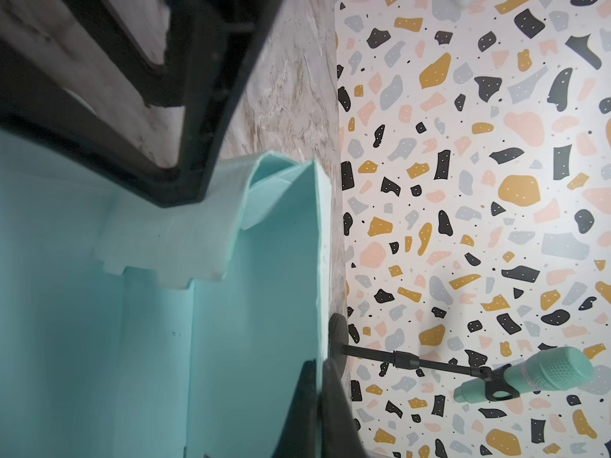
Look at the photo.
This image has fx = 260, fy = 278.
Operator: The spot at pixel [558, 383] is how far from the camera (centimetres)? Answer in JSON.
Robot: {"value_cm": 31.4}
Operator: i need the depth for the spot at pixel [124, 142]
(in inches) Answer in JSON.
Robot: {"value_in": 2.8}
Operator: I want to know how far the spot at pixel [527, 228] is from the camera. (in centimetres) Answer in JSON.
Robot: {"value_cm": 45.5}
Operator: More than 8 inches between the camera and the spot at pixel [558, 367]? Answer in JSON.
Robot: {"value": true}
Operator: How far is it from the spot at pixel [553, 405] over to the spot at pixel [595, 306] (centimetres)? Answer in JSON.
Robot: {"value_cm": 20.8}
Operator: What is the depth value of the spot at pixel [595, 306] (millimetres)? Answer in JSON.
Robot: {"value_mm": 439}
